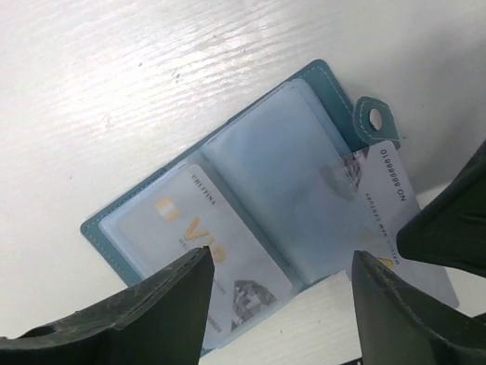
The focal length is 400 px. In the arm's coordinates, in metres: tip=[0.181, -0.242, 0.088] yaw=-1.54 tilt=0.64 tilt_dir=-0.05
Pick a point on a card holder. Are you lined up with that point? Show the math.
Card holder: at (264, 167)
Where the gripper would land if it went straight down: (281, 212)
Offset right in the picture ≈ -0.008 m
Offset up in the picture ≈ 0.024 m
Picture right, in the arm's axes = (cos(yaw), sin(yaw)) = (cos(-1.54), sin(-1.54)) = (0.031, -1.000)
Picture up, in the arm's axes = (-sin(yaw), cos(yaw)) = (1.000, 0.031)
Move = offset right × picture right + offset up × picture up = -0.008 × (0.031, -1.000) + 0.024 × (1.000, 0.031) = (0.024, 0.009) m
Goal = tip + move = (0.181, -0.242) + (0.024, 0.009) = (0.205, -0.233) m
Distance to move = √(0.024² + 0.009²) = 0.026 m
Lined up (within 0.02 m)? 0.026 ≥ 0.02, so no
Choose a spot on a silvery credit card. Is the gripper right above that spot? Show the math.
Silvery credit card: at (178, 218)
Where the gripper would land if it went straight down: (281, 212)
Offset right in the picture ≈ -0.057 m
Offset up in the picture ≈ -0.005 m
Picture right, in the arm's axes = (cos(yaw), sin(yaw)) = (cos(-1.54), sin(-1.54)) = (0.031, -1.000)
Picture up, in the arm's axes = (-sin(yaw), cos(yaw)) = (1.000, 0.031)
Move = offset right × picture right + offset up × picture up = -0.057 × (0.031, -1.000) + (-0.005) × (1.000, 0.031) = (-0.007, 0.057) m
Goal = tip + move = (0.181, -0.242) + (-0.007, 0.057) = (0.174, -0.185) m
Distance to move = √((-0.007)² + 0.057²) = 0.057 m
Lined up (within 0.02 m)? 0.057 ≥ 0.02, so no
